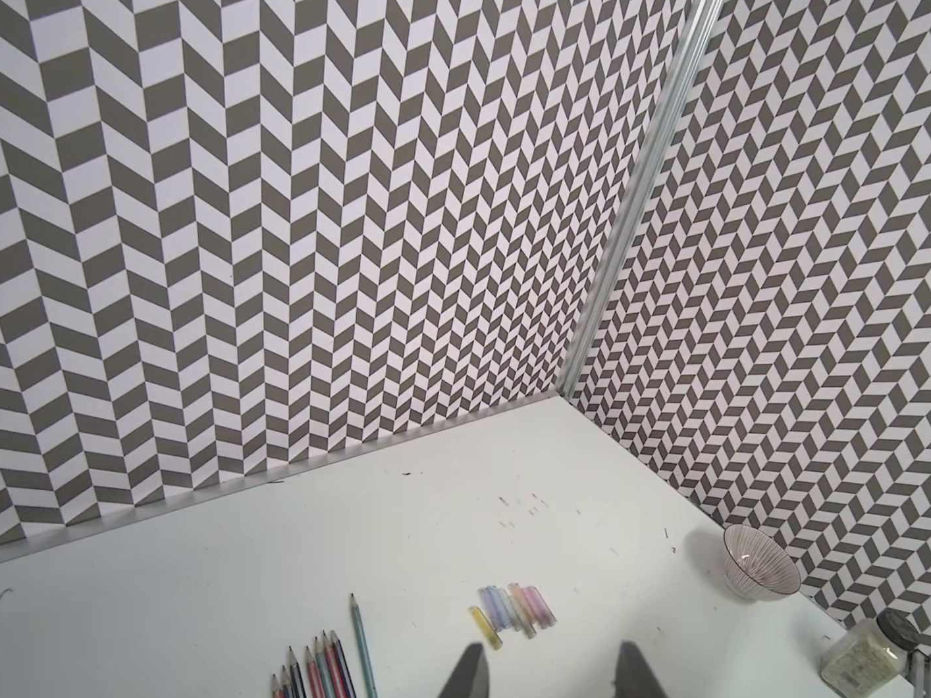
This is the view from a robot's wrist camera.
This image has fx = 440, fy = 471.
Query: From the camera, how far is the dark pencil at (297, 674) (cm)?
Result: 39 centimeters.
Query: What's the biggest dimension of the spice jar (cm)?
Result: 12 centimeters.
